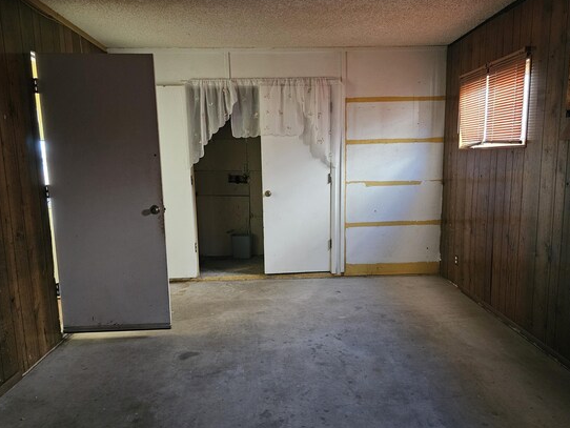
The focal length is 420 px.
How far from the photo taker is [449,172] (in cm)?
451

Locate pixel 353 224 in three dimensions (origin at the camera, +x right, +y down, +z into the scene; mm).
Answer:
(789, 122, 4760)

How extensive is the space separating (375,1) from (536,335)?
270 centimetres

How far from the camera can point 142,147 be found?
3167 millimetres

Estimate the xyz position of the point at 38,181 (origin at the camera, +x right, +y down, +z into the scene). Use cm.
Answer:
(-175, -23, 301)

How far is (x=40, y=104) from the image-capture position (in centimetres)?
306

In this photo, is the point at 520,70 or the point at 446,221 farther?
the point at 446,221

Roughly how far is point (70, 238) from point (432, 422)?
2.76 metres

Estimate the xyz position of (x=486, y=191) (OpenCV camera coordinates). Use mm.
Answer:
(1764, -192, 3638)

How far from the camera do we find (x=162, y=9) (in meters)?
3.31

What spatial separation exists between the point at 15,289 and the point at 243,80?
2975 millimetres

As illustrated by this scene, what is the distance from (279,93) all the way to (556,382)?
3550 mm

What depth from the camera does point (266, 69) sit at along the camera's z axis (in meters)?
4.56

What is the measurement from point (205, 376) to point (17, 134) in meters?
1.99

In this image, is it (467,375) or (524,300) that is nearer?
(467,375)

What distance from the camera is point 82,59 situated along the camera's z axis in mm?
3055

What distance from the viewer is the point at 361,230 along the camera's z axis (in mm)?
4768

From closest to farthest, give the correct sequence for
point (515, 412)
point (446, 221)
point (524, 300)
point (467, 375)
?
point (515, 412) → point (467, 375) → point (524, 300) → point (446, 221)

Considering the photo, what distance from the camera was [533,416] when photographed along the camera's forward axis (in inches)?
82.3

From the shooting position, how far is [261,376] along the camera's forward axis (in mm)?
2588

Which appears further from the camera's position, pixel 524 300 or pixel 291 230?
pixel 291 230

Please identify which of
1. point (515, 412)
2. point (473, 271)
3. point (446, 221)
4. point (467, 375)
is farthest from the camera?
point (446, 221)

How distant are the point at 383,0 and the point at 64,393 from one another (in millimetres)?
3408
